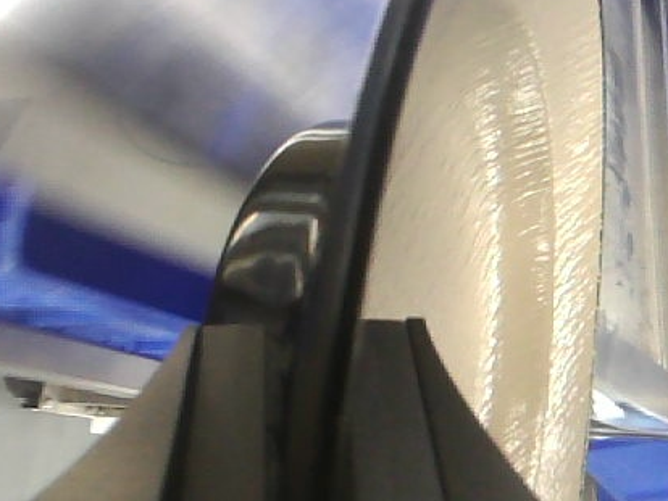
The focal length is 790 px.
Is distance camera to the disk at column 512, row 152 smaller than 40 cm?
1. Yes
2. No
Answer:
1.
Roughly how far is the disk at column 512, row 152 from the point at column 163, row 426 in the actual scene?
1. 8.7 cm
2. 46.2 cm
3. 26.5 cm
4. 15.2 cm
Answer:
4.
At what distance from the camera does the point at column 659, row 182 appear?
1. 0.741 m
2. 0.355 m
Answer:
1.
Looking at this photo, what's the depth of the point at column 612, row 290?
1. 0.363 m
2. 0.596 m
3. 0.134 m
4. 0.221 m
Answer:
2.
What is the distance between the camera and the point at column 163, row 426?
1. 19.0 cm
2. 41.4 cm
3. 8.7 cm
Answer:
3.
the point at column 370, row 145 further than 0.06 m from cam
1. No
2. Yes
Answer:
2.
